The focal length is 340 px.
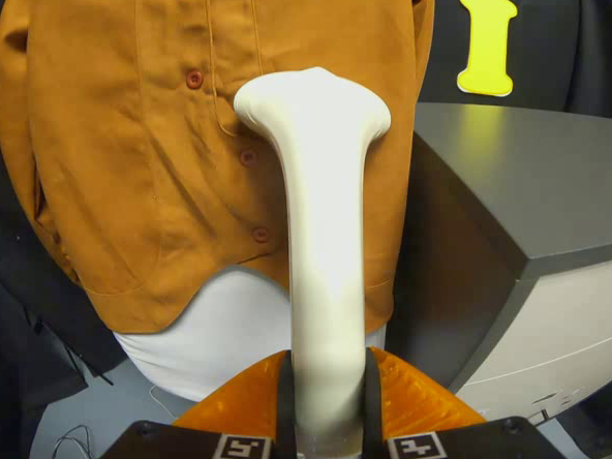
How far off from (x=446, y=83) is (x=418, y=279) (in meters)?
0.590

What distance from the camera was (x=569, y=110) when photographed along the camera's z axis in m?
0.682

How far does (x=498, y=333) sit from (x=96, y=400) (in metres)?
1.491

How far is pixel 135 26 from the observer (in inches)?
7.75

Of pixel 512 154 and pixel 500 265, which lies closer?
pixel 500 265

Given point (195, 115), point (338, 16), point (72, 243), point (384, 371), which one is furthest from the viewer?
point (72, 243)

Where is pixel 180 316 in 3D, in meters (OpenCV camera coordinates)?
(-0.130, 0.104, 0.322)

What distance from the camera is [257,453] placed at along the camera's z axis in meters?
0.065

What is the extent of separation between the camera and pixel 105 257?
288 mm

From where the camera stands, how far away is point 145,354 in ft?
1.131

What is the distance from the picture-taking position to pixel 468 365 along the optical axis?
0.191 metres

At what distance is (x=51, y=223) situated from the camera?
0.968 ft

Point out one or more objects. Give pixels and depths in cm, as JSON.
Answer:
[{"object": "cabinet", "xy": [593, 236], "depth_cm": 12.7}, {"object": "garment steamer", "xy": [325, 236], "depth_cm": 12.9}, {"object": "shirt", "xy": [160, 82], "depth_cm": 22.6}]

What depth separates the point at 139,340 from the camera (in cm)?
33.8

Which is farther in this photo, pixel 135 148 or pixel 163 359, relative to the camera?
pixel 163 359

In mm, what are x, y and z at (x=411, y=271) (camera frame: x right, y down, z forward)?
(97, 45, 301)

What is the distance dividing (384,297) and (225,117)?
23.0cm

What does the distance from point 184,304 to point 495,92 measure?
808 mm
